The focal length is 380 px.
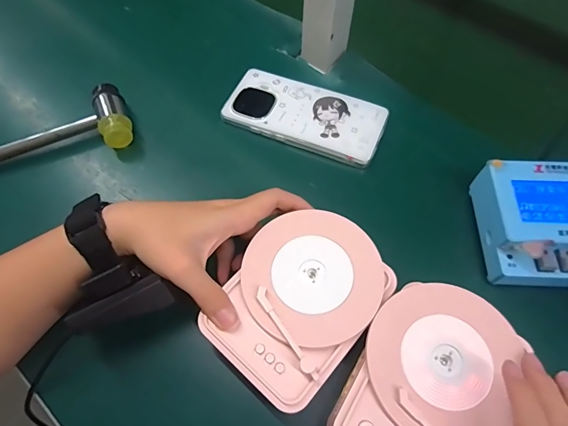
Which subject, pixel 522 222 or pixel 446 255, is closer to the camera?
pixel 522 222

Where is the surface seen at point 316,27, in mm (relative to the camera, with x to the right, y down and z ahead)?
(34, -194, 395)

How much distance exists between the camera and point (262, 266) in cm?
27.6

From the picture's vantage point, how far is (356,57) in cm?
42.7

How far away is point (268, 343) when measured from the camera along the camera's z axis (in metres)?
0.256

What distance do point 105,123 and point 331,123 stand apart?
22.1 centimetres

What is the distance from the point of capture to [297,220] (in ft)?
0.959

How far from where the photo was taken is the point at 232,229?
27.7 cm

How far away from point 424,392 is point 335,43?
34.7cm

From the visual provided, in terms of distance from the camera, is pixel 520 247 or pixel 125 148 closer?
pixel 520 247

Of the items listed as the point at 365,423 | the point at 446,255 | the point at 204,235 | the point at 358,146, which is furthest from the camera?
the point at 358,146

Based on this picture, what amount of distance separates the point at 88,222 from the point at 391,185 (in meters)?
0.262

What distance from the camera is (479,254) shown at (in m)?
0.328

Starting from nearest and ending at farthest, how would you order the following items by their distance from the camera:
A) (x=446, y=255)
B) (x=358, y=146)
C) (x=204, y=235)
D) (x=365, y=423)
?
(x=365, y=423)
(x=204, y=235)
(x=446, y=255)
(x=358, y=146)

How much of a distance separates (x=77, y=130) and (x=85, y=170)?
4.2 centimetres

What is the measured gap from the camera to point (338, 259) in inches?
10.99

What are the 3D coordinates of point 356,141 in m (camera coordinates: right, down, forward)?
(0.073, -0.071, 0.376)

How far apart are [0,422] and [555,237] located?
1013 mm

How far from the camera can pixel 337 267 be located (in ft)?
0.906

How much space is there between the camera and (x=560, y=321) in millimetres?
304

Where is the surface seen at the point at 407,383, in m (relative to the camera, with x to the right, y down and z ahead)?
(0.078, 0.107, 0.233)

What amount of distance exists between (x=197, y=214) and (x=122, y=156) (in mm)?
168

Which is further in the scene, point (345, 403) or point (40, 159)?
point (40, 159)
